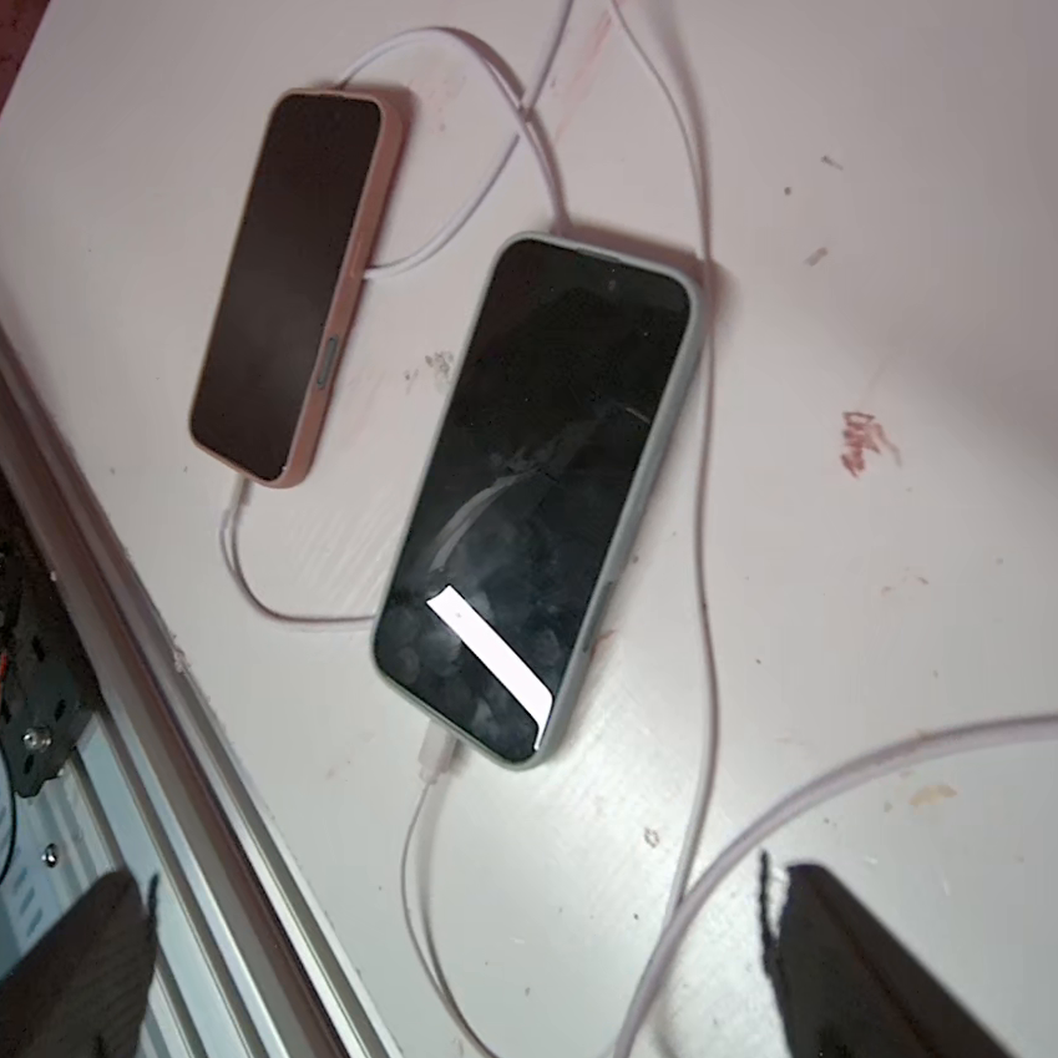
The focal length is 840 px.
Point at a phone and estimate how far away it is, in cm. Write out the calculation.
Location: (577, 365)
Edge pixels: (452, 727), (616, 253)
Size in the image = √((616 - 452)² + (727 - 253)²) = 502 px
Real size ≈ 14.9 cm
Distance from the camera = focal length × real size / size in the image = 840 × 14.9 / 502 = 24.9 cm
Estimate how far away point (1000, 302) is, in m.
0.205
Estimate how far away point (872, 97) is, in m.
0.230
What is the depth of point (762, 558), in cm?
23.0
